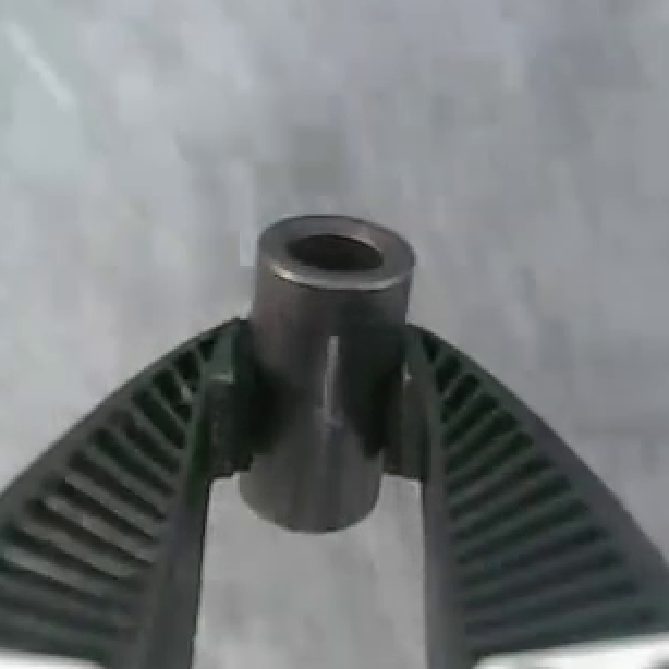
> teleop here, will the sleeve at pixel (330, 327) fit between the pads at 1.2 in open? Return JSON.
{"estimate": true}
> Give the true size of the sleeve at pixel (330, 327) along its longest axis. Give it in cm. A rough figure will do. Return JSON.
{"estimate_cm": 4}
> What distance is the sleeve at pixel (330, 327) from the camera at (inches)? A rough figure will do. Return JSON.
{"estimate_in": 4}
